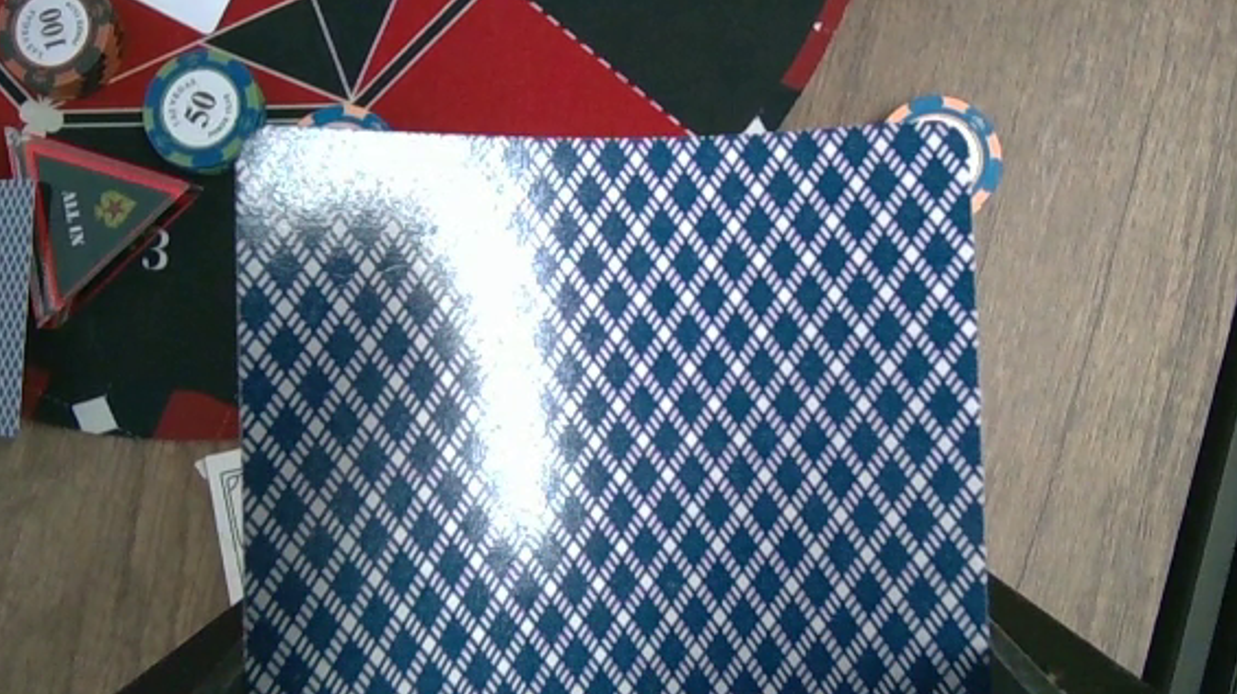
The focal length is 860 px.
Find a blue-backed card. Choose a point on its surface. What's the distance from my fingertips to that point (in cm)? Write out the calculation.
Where the fingertips would meet: pixel (631, 591), depth ≈ 9.5 cm
Blue-backed card: pixel (609, 403), depth ≈ 6.8 cm
Ahead = object depth − fingertip depth = 6.8 − 9.5 = -2.7 cm
Right of the fingertips ≈ -0.2 cm
Down from the fingertips ≈ -2.5 cm
Straight-line distance = √(ahead² + right² + down²) = √((-2.7)² + (-0.2)² + (-2.5)²) = 3.7 cm
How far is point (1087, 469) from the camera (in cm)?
27.1
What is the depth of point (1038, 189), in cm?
27.7
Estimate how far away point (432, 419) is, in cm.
6.7
